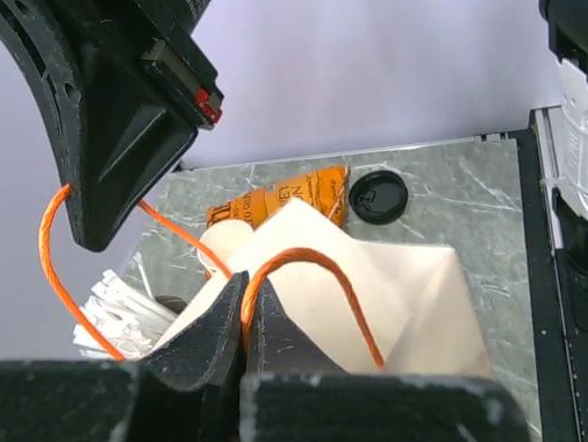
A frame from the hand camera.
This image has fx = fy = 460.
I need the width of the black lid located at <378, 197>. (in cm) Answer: 9.4 cm.
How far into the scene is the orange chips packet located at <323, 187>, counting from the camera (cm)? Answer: 80.7 cm.
